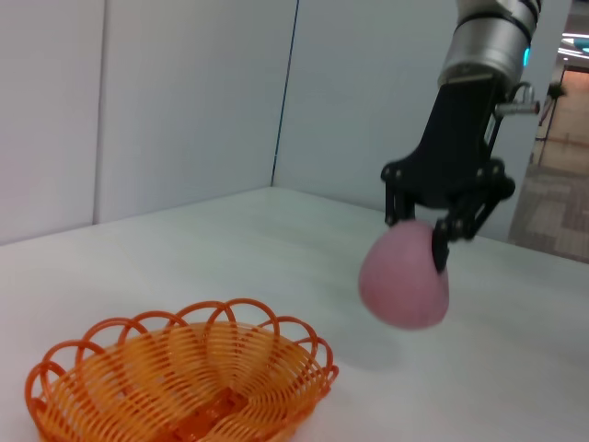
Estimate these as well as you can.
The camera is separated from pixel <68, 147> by 54 cm.
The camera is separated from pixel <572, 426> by 35 cm.
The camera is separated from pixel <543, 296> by 58 cm.
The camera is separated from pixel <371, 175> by 84 cm.
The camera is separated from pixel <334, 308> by 47 cm.
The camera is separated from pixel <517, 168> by 76 cm.
